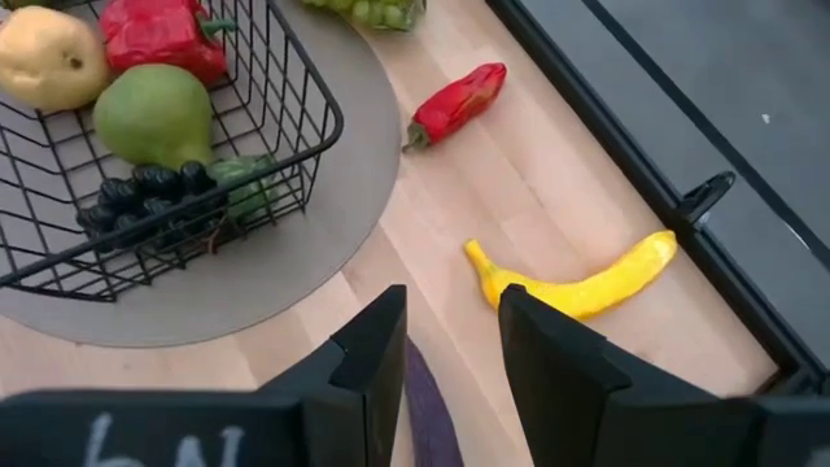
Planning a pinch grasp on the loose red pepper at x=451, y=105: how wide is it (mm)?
Best guess: 37 millimeters.
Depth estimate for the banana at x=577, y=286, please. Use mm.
Looks like 345 millimeters.
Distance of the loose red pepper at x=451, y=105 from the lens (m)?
That's 0.39 meters.
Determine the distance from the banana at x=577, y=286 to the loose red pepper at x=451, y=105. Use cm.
roughly 20 centimeters
